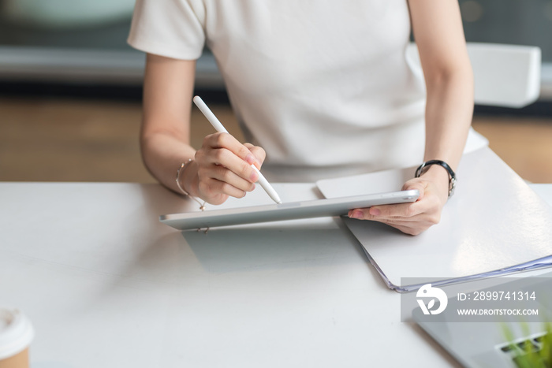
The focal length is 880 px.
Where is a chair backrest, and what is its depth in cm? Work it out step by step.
Pixel: (500, 72)
Edges: (407, 50), (539, 82)
Size in the image = √((539 - 407)² + (82 - 50)²) = 136 px
True size ≈ 20.3 cm
Distance = focal length · true size / size in the image = 880 · 20.3 / 136 = 131.4 cm
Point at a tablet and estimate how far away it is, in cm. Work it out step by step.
Pixel: (285, 210)
Edges: (159, 220), (417, 196)
Size in the image = √((417 - 159)² + (220 - 196)²) = 259 px
True size ≈ 24.2 cm
Distance = focal length · true size / size in the image = 880 · 24.2 / 259 = 82.2 cm
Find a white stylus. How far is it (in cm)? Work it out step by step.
Pixel: (224, 131)
Edges: (195, 97), (281, 202)
Size in the image = √((281 - 195)² + (202 - 97)²) = 136 px
True size ≈ 13.3 cm
Distance = focal length · true size / size in the image = 880 · 13.3 / 136 = 86.1 cm
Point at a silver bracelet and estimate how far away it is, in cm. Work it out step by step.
Pixel: (181, 188)
Edges: (180, 165), (202, 210)
Size in the image = √((202 - 180)² + (210 - 165)²) = 50 px
True size ≈ 5.4 cm
Distance = focal length · true size / size in the image = 880 · 5.4 / 50 = 95.0 cm
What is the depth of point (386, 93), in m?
1.149
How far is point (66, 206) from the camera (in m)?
0.974
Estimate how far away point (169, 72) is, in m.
1.078
